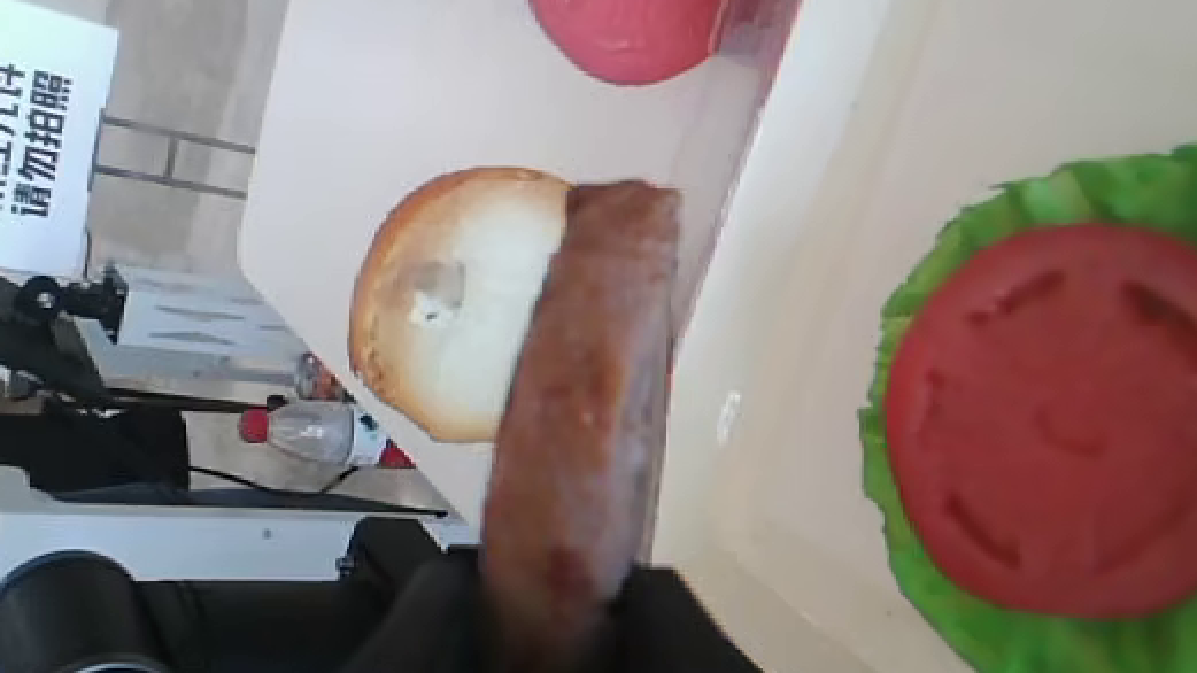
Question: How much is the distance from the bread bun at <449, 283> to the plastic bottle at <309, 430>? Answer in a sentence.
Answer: The vector from the bread bun at <449, 283> to the plastic bottle at <309, 430> has a length of 88.7 centimetres.

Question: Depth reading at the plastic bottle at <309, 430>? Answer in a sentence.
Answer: The plastic bottle at <309, 430> has a depth from the camera of 120.9 centimetres.

